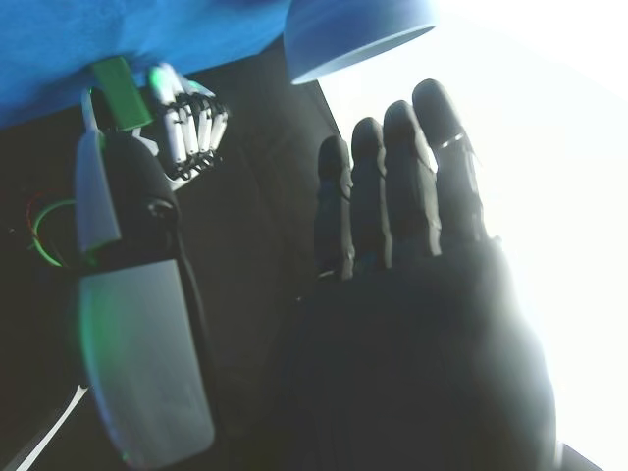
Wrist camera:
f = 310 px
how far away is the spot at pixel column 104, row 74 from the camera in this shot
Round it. It's 13 in away.
